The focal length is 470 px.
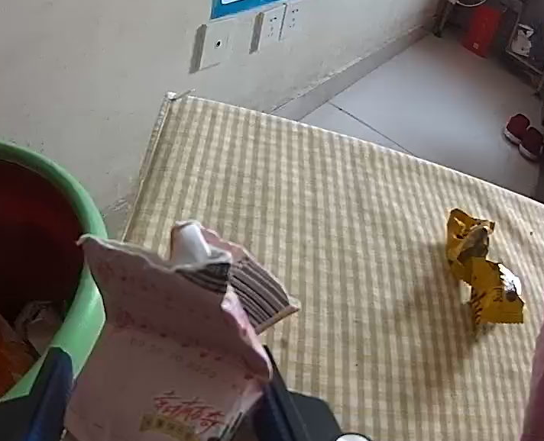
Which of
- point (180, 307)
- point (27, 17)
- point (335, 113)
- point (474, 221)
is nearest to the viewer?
point (180, 307)

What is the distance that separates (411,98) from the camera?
1.612m

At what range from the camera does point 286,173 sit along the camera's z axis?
0.387 meters

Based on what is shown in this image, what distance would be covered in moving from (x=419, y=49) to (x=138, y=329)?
2198 mm

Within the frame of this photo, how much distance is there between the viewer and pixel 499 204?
44.7 cm

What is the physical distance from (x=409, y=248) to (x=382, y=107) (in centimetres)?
122.9

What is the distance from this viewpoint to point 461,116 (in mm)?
1645

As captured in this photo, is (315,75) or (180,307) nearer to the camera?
(180,307)

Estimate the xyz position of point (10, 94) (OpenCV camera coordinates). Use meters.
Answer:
(-0.291, -0.150, 0.465)

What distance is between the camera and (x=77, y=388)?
0.099 metres

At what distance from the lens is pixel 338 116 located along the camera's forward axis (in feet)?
4.504

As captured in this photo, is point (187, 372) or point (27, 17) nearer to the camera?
point (187, 372)

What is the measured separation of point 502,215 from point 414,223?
0.126m

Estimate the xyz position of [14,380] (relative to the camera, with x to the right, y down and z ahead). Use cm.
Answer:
(-18.8, 12.1, 29.9)

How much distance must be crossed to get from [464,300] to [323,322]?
12.9cm

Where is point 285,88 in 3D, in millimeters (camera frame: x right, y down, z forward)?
(41, -322, 1134)

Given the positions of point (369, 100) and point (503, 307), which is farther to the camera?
point (369, 100)

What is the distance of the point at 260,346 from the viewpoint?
0.098 metres

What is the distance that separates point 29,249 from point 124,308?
27.6cm

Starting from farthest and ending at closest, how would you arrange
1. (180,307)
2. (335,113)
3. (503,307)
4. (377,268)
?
(335,113) → (377,268) → (503,307) → (180,307)

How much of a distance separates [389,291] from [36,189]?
256mm

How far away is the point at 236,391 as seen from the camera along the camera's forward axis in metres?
0.095

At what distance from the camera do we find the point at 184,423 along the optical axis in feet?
0.302
